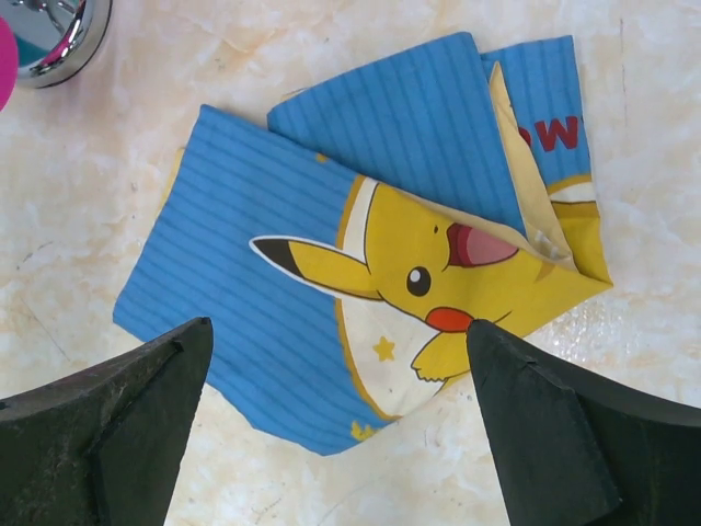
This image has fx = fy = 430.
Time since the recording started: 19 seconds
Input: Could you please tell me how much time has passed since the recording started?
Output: 19 seconds
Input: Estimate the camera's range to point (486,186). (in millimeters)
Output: 278
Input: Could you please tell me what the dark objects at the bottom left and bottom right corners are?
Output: They are the fingers of the gripper.
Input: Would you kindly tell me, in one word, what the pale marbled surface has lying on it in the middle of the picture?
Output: Cloth
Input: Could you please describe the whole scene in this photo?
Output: A crumpled, partly folded blue cloth with a yellow cartoon character printed on it lies on a pale, marble-patterned surface. Two dark gripper fingers reach in from the bottom corners. A shiny metallic round object and part of something pink are visible at the top left.
